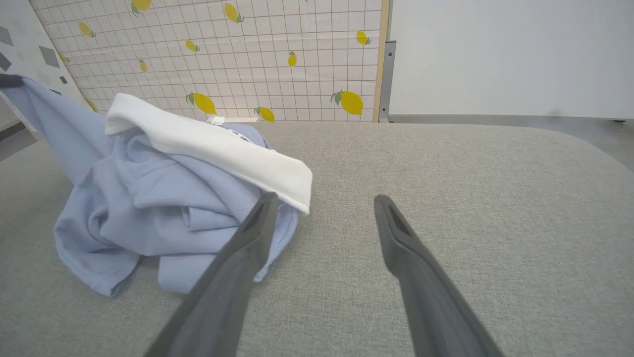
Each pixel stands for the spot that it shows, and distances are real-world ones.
- what is distance between the spot at (237, 202) and the spot at (471, 102)
- About 114.1 cm
- Which is closer: the spot at (237, 202), the spot at (423, 306)?
- The spot at (423, 306)
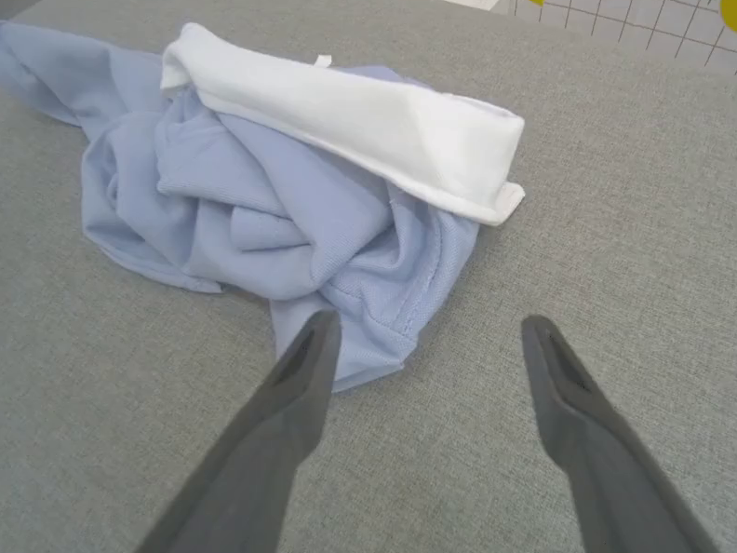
- what is distance between the spot at (177, 300) and the spot at (55, 21)
- About 36.4 cm
- Which is closer: the spot at (687, 384), the spot at (177, 300)?
- The spot at (687, 384)
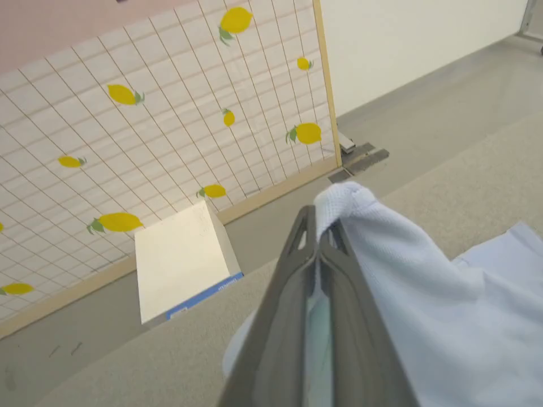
- what is distance between the spot at (281, 189) and the spot at (177, 177)
- About 33.9 cm
- Which is closer: the spot at (332, 173), the spot at (177, 177)?
- The spot at (177, 177)
